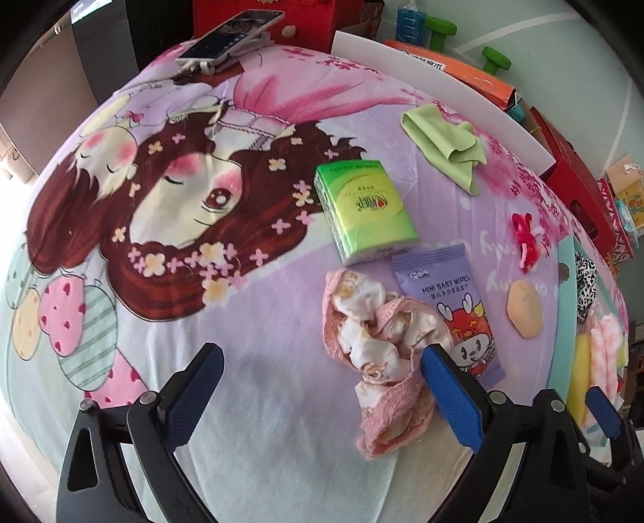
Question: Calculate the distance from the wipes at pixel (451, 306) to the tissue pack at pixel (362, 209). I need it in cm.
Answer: About 7.8 centimetres.

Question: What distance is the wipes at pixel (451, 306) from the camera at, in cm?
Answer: About 13.5 centimetres.

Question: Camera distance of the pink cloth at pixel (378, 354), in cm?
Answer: About 10.3 centimetres.

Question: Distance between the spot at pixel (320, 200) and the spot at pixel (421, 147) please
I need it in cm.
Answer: About 12.0 centimetres.

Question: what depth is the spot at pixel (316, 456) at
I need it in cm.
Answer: About 10.8 centimetres.

